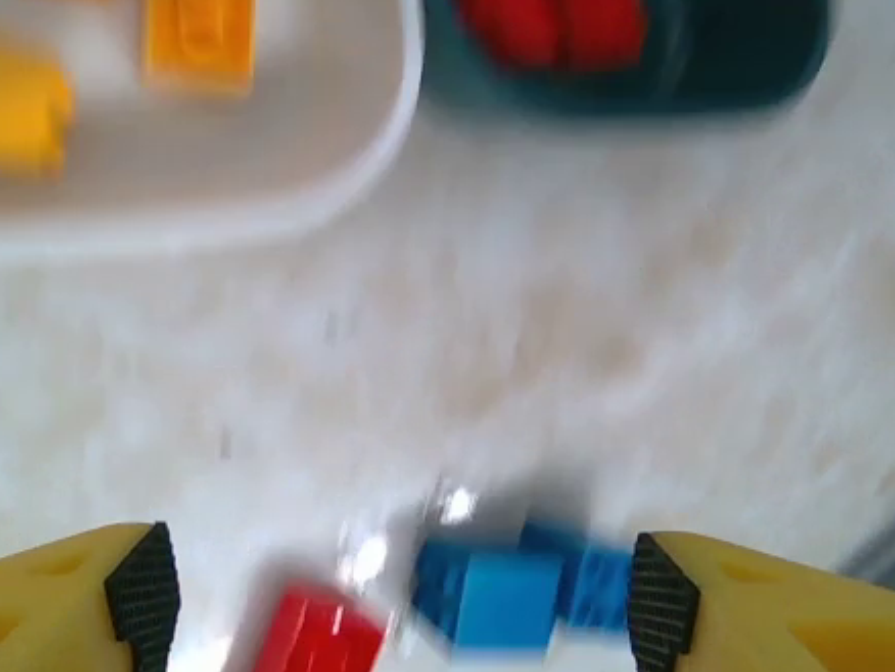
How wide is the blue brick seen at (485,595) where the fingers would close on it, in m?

0.034 metres

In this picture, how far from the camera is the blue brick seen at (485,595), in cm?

26.8 centimetres

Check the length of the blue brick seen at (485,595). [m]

0.049 metres

